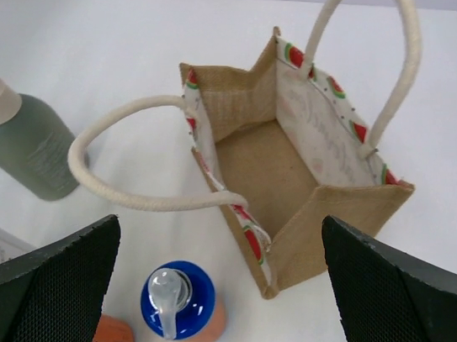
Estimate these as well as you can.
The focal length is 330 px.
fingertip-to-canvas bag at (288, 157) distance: 31 centimeters.
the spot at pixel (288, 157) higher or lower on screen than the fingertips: Higher.
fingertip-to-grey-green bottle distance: 29 centimeters.
